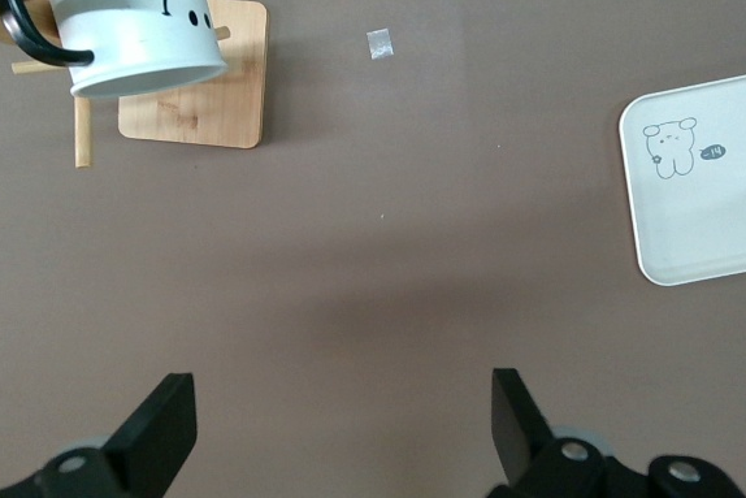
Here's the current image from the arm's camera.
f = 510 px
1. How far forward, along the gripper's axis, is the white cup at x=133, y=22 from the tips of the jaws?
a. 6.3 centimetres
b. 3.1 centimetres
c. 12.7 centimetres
c
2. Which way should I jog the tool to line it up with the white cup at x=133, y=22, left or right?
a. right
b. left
b
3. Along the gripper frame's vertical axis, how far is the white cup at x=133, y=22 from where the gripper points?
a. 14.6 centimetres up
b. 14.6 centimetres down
a
